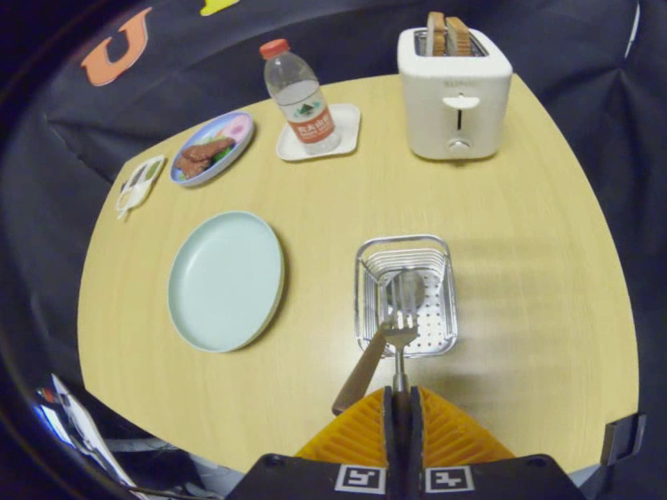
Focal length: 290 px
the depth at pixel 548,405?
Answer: The image puts pixel 548,405 at a depth of 7.1 inches.
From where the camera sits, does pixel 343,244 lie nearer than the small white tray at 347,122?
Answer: yep
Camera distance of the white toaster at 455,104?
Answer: The white toaster at 455,104 lies at roughly 9.4 inches from the camera.
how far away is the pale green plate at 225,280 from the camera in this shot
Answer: The camera is separated from the pale green plate at 225,280 by 15.0 inches.
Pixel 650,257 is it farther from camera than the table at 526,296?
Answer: yep
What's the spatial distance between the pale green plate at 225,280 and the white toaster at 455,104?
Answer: The actual distance between the pale green plate at 225,280 and the white toaster at 455,104 is close to 14.7 inches.
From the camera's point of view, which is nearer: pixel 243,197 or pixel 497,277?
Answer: Comparing how far pixel 243,197 and pixel 497,277 are from the camera, the nearer is pixel 497,277.
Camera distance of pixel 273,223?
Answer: Pixel 273,223 is at a depth of 16.0 inches.
